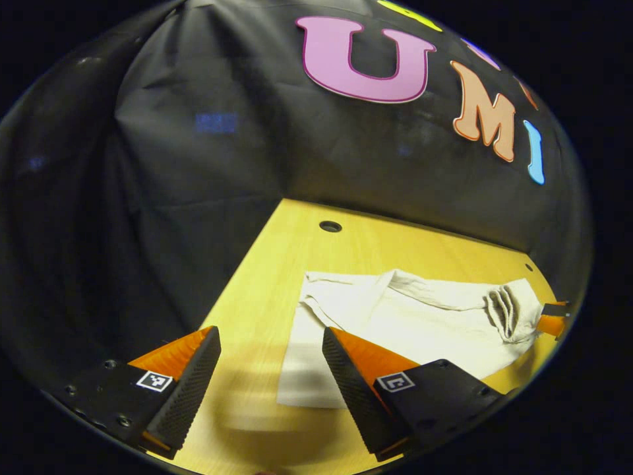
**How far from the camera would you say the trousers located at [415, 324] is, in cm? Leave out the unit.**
23.5

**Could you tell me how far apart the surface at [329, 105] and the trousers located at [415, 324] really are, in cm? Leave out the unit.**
47.7

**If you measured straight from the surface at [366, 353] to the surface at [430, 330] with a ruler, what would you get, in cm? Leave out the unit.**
18.4

